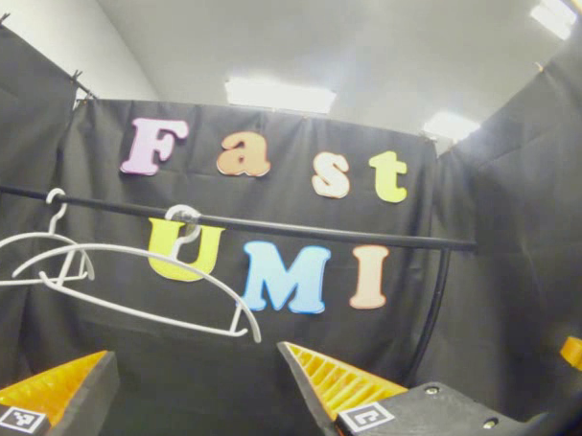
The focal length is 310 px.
From the viewpoint of this photo, pixel (449, 192) is 1.4 meters away.
From the viewpoint of this photo, pixel (125, 417) is 0.9 meters away.
From the viewpoint of this photo, pixel (158, 162) is 1.3 meters away.
From the viewpoint of this photo, pixel (70, 127) is 1.2 meters away.
From the viewpoint of this photo, pixel (405, 304) is 1.3 meters away.
From the viewpoint of this photo, pixel (335, 60) is 2.6 meters away.
The photo places pixel (186, 193) at a depth of 1.3 meters.
Pixel (449, 192) lies at a distance from pixel (70, 127) of about 2.0 meters.
